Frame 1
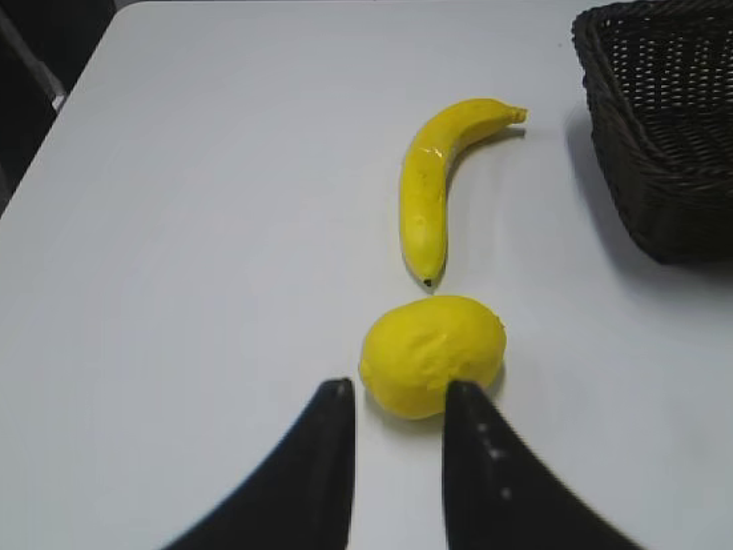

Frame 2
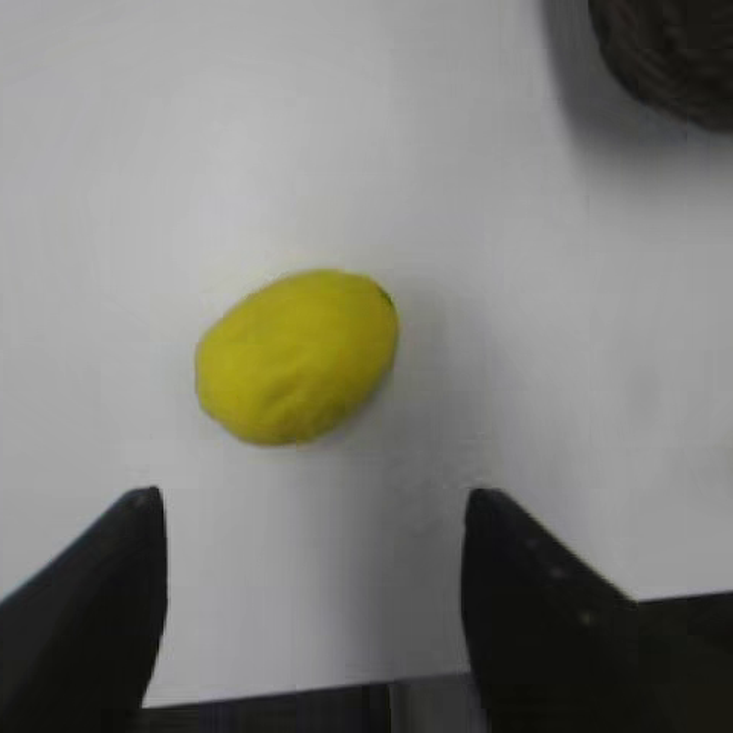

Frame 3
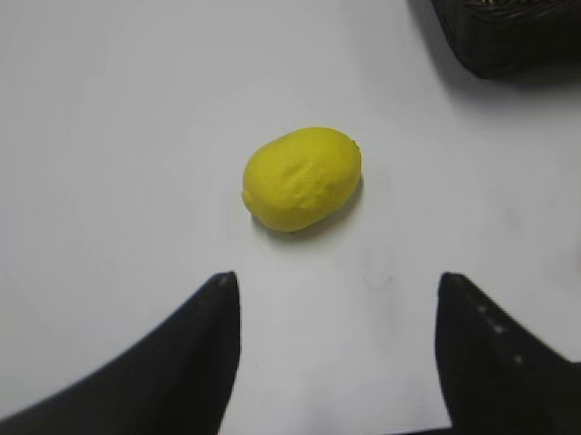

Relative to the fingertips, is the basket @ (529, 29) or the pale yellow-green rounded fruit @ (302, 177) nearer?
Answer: The pale yellow-green rounded fruit
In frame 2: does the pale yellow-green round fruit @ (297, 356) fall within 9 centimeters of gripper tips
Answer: No
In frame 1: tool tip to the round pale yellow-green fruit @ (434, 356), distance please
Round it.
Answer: 23 centimeters
